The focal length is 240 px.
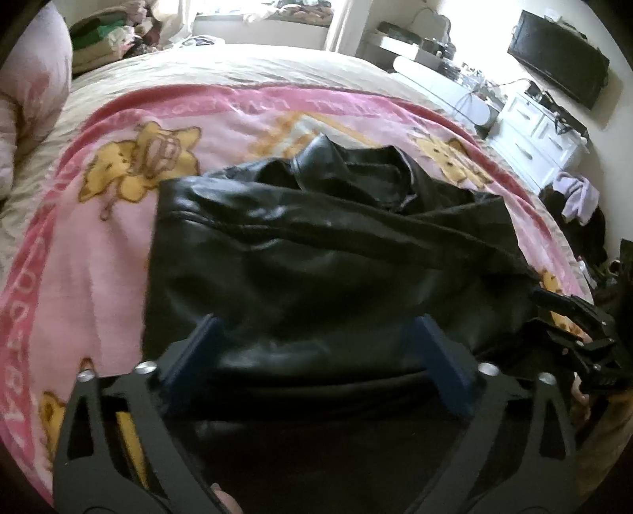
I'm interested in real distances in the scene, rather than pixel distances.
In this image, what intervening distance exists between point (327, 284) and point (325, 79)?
0.739 m

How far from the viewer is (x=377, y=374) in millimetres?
129

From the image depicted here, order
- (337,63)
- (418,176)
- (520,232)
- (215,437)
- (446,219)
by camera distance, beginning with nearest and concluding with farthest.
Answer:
(215,437)
(446,219)
(418,176)
(520,232)
(337,63)

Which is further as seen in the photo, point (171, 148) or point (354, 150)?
point (354, 150)

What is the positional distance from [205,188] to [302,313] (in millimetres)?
127

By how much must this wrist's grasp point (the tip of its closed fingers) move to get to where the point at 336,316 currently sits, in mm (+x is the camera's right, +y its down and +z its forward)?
(13, 6, 21)

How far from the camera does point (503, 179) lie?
0.436m

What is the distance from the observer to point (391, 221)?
0.217 m

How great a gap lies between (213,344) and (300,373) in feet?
0.162

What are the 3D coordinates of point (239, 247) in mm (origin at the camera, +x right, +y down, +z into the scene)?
(-52, -4, 159)

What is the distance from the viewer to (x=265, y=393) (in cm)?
11.1

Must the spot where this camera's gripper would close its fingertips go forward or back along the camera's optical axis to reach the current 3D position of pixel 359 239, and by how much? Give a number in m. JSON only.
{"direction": "forward", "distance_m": 0.060}

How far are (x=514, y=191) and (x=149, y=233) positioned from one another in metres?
0.682

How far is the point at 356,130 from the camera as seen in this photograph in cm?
40.0

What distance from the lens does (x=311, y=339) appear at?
0.136 m

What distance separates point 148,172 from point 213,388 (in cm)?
26.7

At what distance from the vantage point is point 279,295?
147 mm

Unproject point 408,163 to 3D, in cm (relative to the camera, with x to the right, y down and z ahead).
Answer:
(12.5, -12.1, 29.7)

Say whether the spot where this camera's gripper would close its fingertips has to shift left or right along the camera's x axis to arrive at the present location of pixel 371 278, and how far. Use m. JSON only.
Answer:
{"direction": "right", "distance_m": 0.041}

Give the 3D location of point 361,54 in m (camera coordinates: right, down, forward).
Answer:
(0.501, -2.214, 2.023)

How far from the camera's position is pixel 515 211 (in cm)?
37.5

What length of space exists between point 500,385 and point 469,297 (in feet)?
0.554

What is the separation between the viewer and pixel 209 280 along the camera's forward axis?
0.141 m

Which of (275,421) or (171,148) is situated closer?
(275,421)

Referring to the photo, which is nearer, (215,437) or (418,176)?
(215,437)

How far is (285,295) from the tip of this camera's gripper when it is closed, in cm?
2.7

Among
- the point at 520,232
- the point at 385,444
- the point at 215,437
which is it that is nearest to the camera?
the point at 215,437
